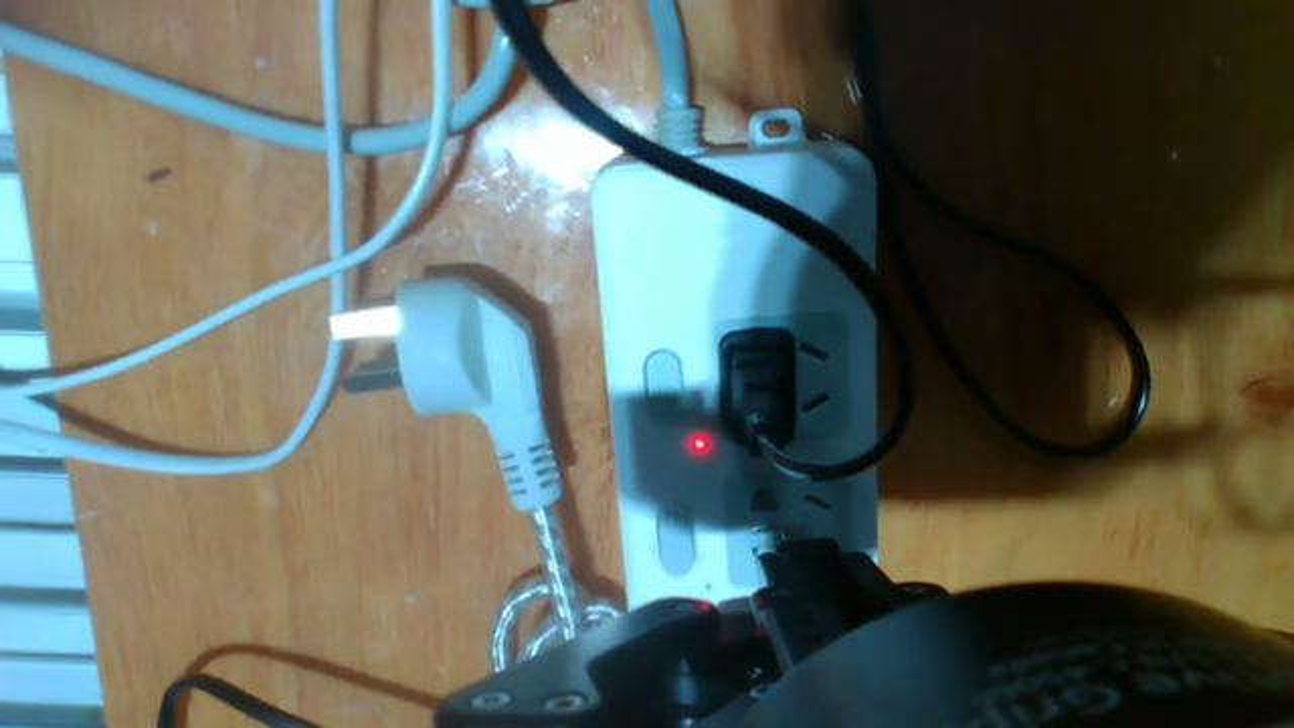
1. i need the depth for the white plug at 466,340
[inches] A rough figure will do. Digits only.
9
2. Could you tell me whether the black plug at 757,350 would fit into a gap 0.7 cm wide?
no
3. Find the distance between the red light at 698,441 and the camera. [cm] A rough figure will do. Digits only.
24
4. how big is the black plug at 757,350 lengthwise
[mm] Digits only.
32
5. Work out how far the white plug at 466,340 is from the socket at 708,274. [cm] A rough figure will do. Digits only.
6
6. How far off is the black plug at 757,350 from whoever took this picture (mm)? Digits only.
225
